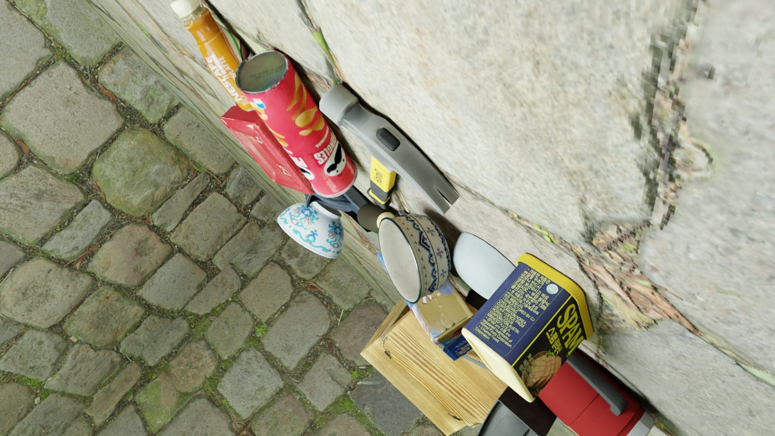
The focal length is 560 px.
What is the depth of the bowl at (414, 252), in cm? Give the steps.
Edges: (414, 213), (414, 303)
Actual span across the view ~ 11.5 cm
Span in the image = 303 - 213 = 90 px
Distance = focal length * actual span / span in the image = 560 * 11.5 / 90 = 71.6 cm
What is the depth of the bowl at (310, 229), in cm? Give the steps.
Edges: (279, 214), (341, 249)
Actual span across the view ~ 14.3 cm
Span in the image = sqrt((341 - 279)**2 + (249 - 214)**2) = 71 px
Distance = focal length * actual span / span in the image = 560 * 14.3 / 71 = 112.8 cm
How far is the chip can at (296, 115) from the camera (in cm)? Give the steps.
Edges: (251, 57), (345, 193)
Actual span across the view ~ 21.6 cm
Span in the image = sqrt((345 - 251)**2 + (193 - 57)**2) = 165 px
Distance = focal length * actual span / span in the image = 560 * 21.6 / 165 = 73.3 cm
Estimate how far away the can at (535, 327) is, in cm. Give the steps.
Edges: (570, 279), (493, 373)
Actual span across the view ~ 12.8 cm
Span in the image = sqrt((570 - 493)**2 + (373 - 279)**2) = 122 px
Distance = focal length * actual span / span in the image = 560 * 12.8 / 122 = 58.8 cm
